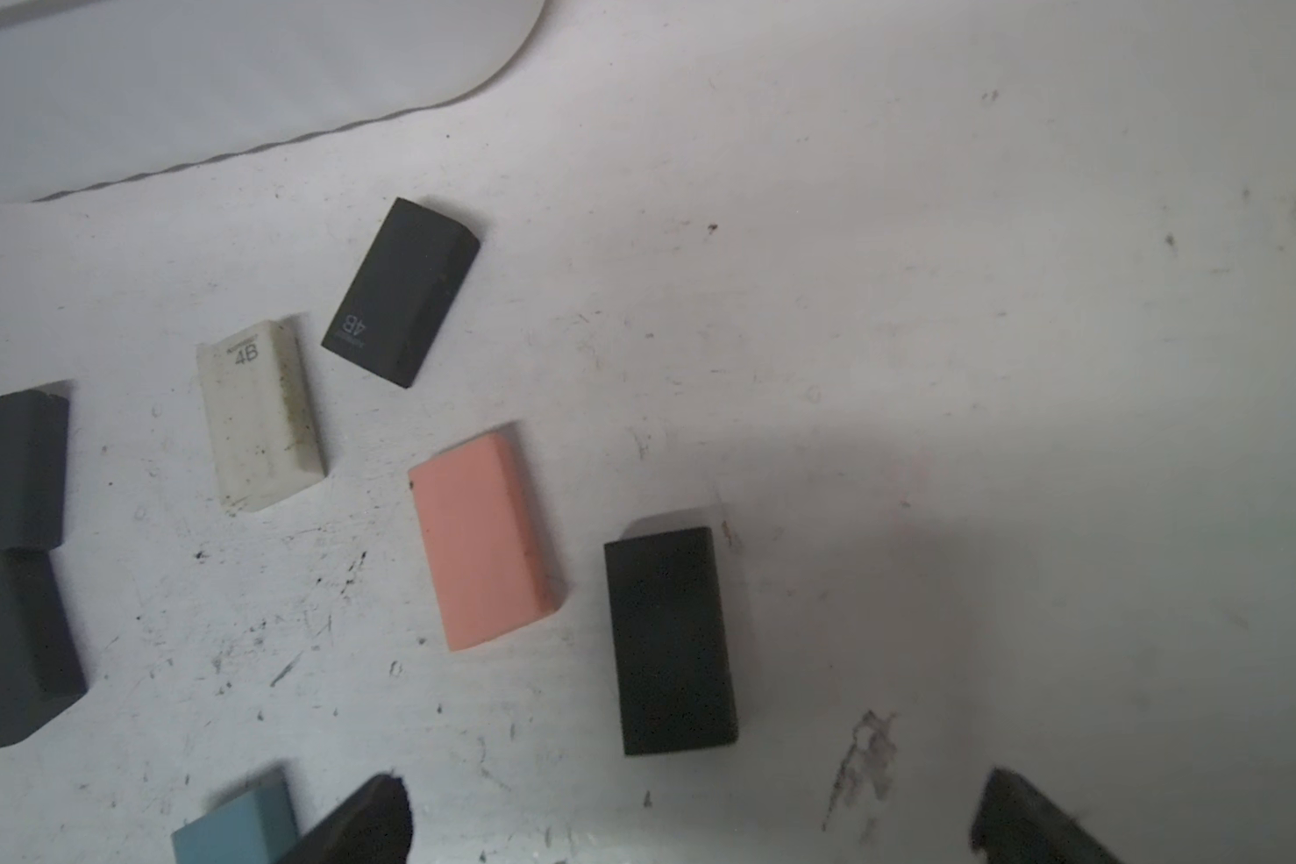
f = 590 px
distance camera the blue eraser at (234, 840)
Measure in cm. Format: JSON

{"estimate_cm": 14.1}

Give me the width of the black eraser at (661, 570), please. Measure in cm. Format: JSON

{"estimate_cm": 2.5}

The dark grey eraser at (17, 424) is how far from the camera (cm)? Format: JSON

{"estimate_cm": 17.4}

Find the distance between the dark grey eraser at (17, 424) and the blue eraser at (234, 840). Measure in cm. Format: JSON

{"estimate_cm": 13.5}

